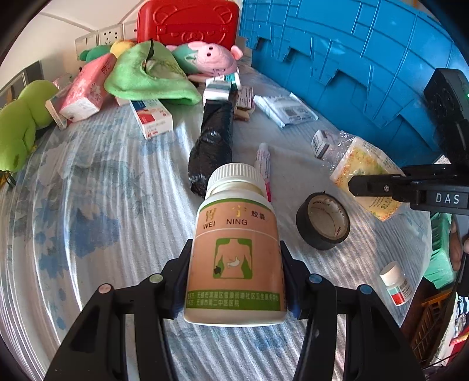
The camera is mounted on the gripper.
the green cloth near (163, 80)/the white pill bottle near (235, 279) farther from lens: The green cloth
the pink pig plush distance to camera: 25.9 cm
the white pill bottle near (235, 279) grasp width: 4.4 cm
